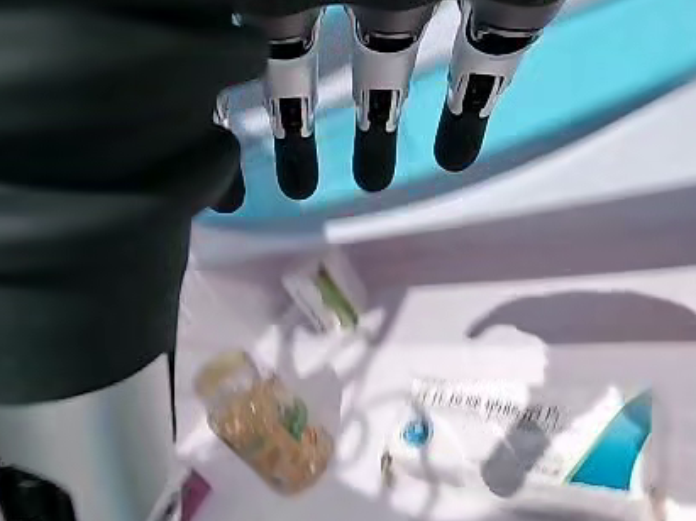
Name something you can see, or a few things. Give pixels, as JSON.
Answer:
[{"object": "bottle", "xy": [261, 422]}]

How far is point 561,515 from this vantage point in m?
0.218

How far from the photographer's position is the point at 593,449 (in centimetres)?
22.1

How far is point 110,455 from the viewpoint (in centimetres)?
6.6

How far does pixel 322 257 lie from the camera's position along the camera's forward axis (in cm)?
38.8

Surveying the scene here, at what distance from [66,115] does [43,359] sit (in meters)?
0.027

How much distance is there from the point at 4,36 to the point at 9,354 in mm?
32

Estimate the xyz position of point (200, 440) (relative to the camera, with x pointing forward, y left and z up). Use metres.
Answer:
(0.381, 0.110, -0.135)

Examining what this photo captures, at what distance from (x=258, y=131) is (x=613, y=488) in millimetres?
250

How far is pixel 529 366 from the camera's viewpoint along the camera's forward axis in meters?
0.294

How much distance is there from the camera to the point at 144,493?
71mm

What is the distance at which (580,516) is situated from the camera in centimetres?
21.3

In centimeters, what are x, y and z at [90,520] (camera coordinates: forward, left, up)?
(6.8, 3.5, -3.5)

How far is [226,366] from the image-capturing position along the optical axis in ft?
0.950
